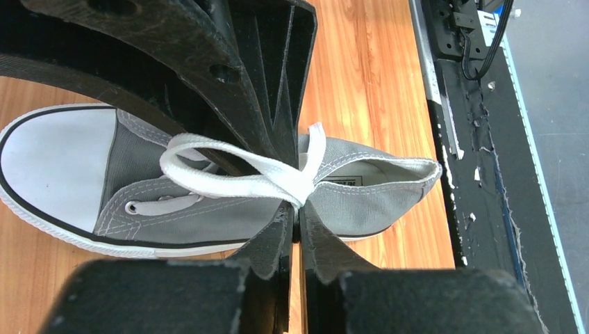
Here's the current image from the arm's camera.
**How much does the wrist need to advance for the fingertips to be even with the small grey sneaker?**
The small grey sneaker: 0.9 cm.

